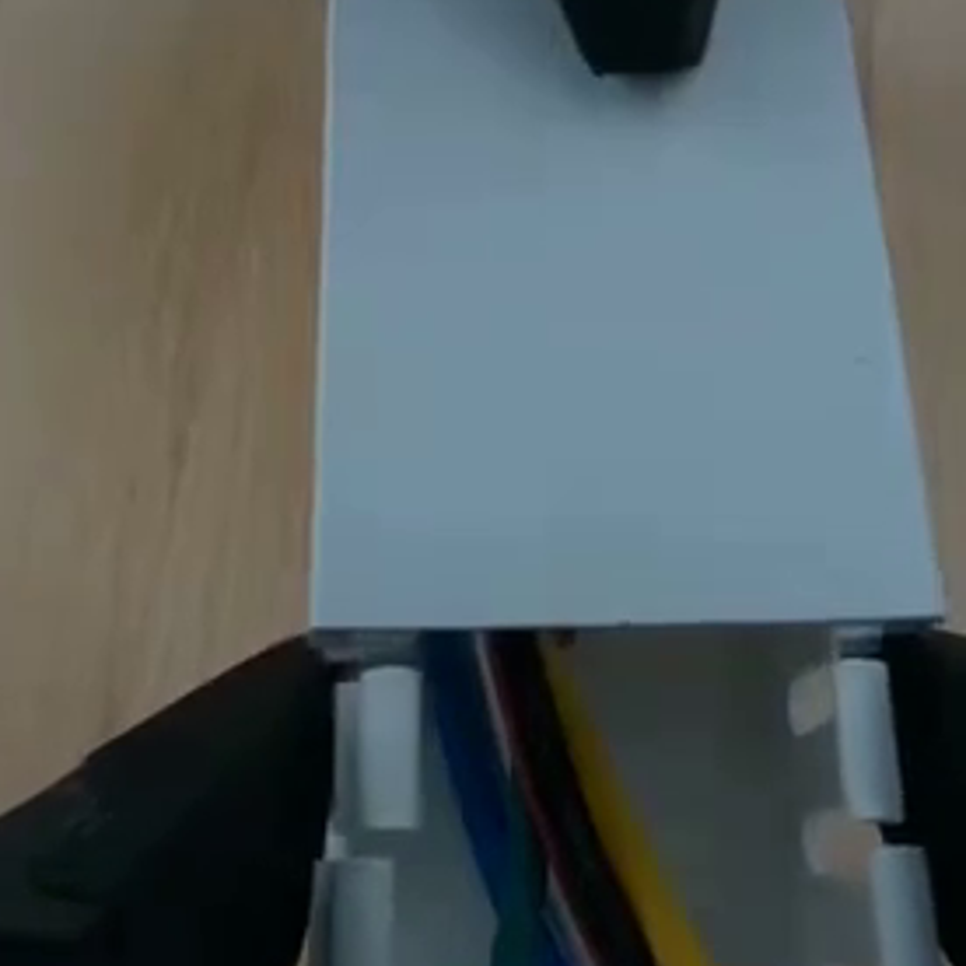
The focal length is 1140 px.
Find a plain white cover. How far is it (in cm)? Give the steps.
Pixel: (617, 439)
Edges: (327, 236), (880, 236)
Size in the image = 880 - 327 = 553 px
Real size ≈ 4.6 cm
Distance from the camera = focal length · real size / size in the image = 1140 · 4.6 / 553 = 9.5 cm
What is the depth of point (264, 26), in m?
0.167
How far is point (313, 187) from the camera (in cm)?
15.9
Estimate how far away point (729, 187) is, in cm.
9.6
